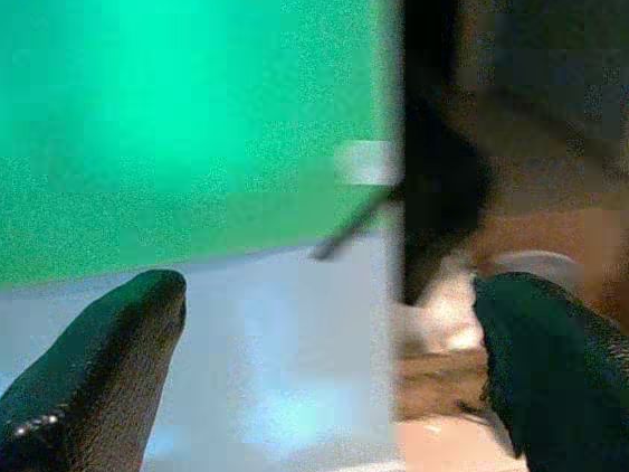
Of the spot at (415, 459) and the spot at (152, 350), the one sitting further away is the spot at (415, 459).
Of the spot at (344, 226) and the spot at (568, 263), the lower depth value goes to the spot at (344, 226).
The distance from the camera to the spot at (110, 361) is 7 cm.
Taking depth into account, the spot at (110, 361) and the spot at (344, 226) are 41 cm apart.
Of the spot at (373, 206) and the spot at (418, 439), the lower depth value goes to the spot at (373, 206).
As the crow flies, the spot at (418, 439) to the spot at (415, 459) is 4 cm.
